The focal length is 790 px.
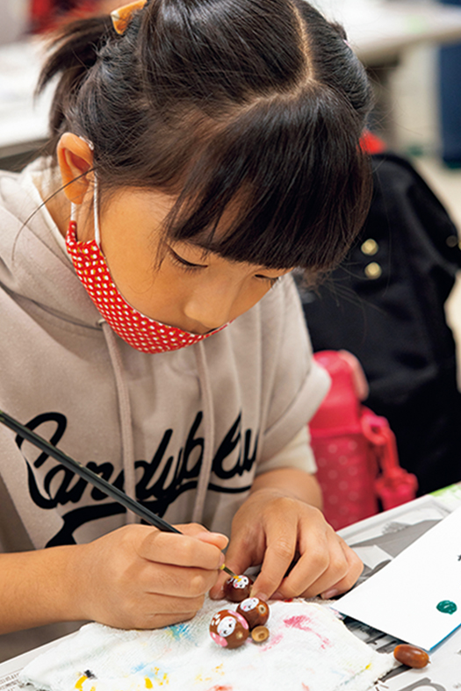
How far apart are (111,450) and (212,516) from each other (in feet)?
0.57

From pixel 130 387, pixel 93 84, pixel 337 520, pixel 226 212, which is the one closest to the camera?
pixel 226 212

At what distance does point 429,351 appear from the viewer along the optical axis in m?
1.42

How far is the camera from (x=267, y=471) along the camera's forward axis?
1.00 metres

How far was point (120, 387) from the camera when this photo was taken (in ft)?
2.78

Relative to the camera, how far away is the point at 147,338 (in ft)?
2.55

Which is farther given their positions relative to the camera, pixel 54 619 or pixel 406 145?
pixel 406 145

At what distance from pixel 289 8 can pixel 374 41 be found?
1830 millimetres

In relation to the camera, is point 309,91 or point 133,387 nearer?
point 309,91

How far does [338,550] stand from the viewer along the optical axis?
2.35 feet

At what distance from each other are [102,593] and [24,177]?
1.51ft

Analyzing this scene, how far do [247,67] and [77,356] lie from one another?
0.36 m

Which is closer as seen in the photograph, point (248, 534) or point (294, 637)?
point (294, 637)

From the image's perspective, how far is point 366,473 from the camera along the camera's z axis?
1.23 metres

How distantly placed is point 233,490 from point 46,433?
24cm

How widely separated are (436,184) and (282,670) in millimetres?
3233

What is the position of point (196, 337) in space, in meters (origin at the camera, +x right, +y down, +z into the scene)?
(-0.03, -0.01, 0.77)

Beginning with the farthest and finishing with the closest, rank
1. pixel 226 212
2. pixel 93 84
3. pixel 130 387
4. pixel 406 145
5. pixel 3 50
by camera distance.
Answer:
pixel 406 145
pixel 3 50
pixel 130 387
pixel 93 84
pixel 226 212

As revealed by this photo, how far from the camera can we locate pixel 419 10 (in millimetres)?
2692

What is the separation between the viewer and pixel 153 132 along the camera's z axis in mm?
639

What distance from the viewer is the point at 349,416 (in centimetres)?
121

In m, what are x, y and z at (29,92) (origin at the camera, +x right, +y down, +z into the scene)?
(-0.51, -0.65, 2.03)

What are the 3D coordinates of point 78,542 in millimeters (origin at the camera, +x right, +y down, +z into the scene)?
(-169, 219, 875)
